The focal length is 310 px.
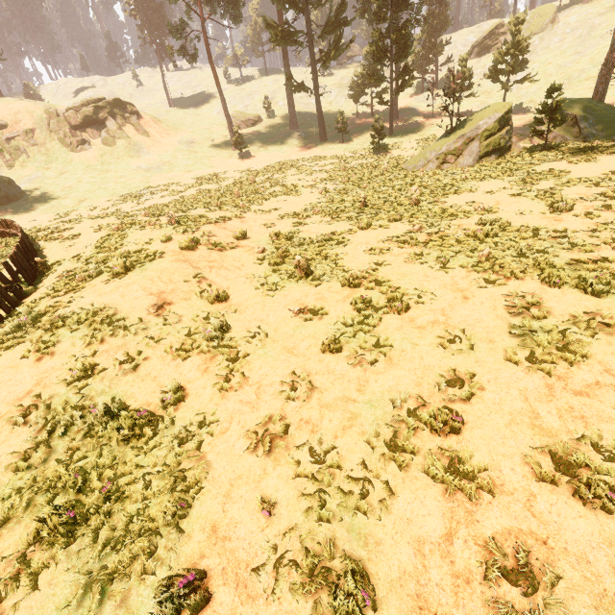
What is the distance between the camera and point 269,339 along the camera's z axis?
311 inches

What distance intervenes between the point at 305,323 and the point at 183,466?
4.28m

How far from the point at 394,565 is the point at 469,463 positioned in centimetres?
173

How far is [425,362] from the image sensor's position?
6324 millimetres

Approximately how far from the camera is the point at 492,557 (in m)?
3.68

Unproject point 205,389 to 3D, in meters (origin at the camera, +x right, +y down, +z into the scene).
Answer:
(-2.26, 1.81, 6.79)

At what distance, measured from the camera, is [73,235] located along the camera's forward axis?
51.8 ft

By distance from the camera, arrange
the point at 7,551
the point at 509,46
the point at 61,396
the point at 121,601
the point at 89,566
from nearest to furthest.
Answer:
the point at 121,601
the point at 89,566
the point at 7,551
the point at 61,396
the point at 509,46

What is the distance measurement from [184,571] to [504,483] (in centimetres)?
448

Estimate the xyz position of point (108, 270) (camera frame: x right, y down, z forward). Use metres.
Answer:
(-6.97, -1.29, 10.74)

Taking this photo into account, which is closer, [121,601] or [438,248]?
[121,601]

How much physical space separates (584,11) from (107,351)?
76.7 m

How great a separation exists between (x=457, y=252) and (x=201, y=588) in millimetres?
10277

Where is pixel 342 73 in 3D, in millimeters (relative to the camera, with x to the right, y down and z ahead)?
(7835, -52267, 68688)

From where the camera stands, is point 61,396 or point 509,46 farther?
point 509,46

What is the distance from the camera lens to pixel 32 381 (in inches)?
283

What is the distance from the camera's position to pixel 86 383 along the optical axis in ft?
23.0

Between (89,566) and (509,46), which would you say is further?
(509,46)

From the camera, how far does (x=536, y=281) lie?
7859 millimetres

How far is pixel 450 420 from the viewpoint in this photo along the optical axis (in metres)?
4.96

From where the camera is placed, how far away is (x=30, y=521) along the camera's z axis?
4941mm

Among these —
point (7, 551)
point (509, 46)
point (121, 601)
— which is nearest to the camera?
point (121, 601)

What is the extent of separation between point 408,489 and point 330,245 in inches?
387
